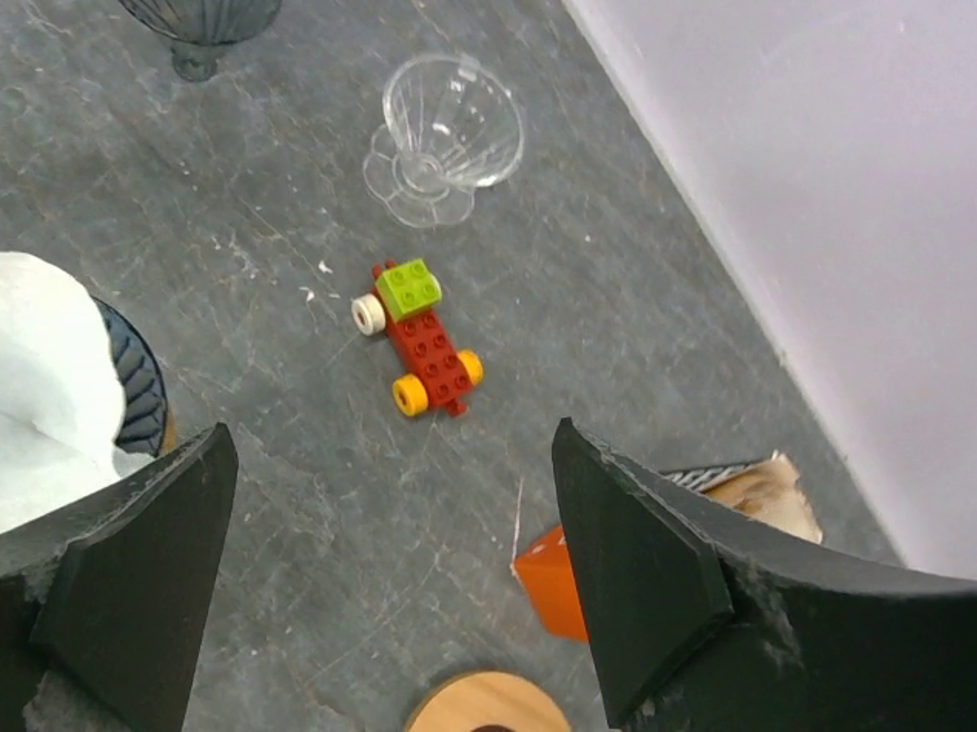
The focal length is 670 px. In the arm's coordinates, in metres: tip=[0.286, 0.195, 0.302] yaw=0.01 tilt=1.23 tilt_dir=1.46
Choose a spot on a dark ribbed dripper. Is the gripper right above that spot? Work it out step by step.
Dark ribbed dripper: at (139, 390)
Spot straight below the gripper: (253, 533)
Gap right in the picture ≈ -0.062 m
Gap up in the picture ≈ 0.035 m
Picture right, in the arm's axes = (cos(yaw), sin(yaw)) = (cos(0.01), sin(0.01)) = (1.000, 0.010)
Picture up, in the arm's axes = (-sin(yaw), cos(yaw)) = (-0.010, 1.000)
Move = gap right · picture right + gap up · picture up = -0.062 · (1.000, 0.010) + 0.035 · (-0.010, 1.000) = (-0.062, 0.034) m
New position = tip + move = (0.286, 0.195) + (-0.062, 0.034) = (0.224, 0.229) m
Length of the move = √((-0.062)² + 0.034²) = 0.071 m
Lined up (within 0.02 m)? 0.071 ≥ 0.02, so no
